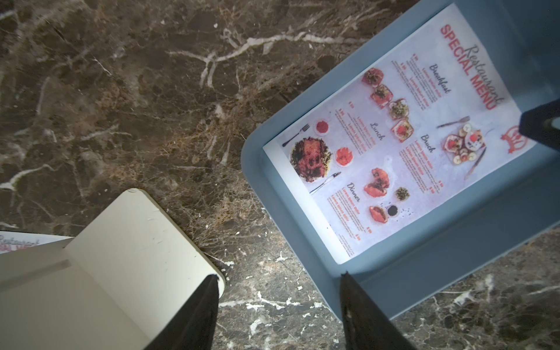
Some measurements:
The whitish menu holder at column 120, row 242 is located 0.196 m from the end effector's fingertips.
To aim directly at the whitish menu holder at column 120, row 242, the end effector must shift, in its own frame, down.
